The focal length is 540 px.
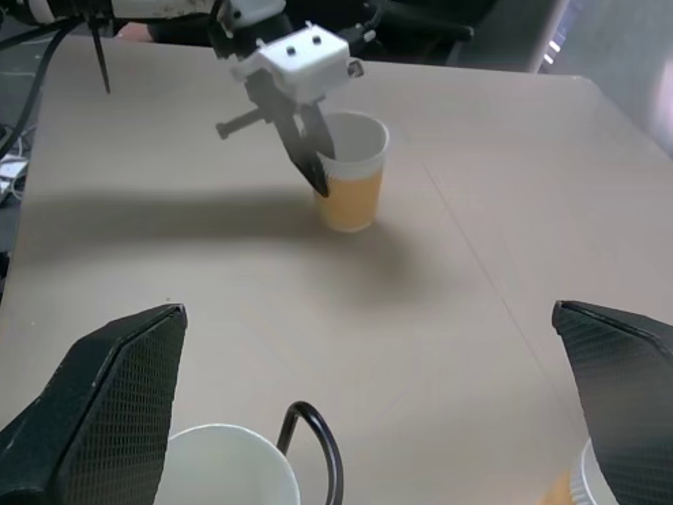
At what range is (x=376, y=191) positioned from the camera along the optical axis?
47.3 cm

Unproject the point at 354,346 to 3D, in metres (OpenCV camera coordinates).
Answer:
(0.013, 0.070, 0.400)

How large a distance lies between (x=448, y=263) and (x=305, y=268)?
0.135 meters

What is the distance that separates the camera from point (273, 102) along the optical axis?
0.395 meters

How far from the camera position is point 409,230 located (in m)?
0.511

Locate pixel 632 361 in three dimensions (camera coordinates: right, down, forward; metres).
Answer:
(0.044, 0.016, 0.080)

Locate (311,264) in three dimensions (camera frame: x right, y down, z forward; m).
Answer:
(-0.021, 0.010, 0.449)

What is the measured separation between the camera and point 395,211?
0.526 metres

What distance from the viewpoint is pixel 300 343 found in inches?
15.38

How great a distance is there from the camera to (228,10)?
0.350 meters

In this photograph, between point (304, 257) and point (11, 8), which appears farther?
point (304, 257)

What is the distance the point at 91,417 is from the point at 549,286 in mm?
493

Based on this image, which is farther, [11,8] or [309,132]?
[309,132]

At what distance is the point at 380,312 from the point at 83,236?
0.245 m

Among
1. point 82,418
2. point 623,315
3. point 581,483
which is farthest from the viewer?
point 581,483

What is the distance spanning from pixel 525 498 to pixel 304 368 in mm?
169

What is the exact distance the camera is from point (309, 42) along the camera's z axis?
35.5 cm

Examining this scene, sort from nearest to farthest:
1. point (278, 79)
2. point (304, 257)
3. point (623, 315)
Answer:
point (623, 315) → point (278, 79) → point (304, 257)

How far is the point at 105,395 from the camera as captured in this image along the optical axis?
0.067m

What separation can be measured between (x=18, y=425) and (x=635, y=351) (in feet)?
0.274

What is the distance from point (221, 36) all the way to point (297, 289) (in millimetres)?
193

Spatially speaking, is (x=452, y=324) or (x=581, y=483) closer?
(x=581, y=483)

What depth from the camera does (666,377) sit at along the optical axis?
0.239 feet
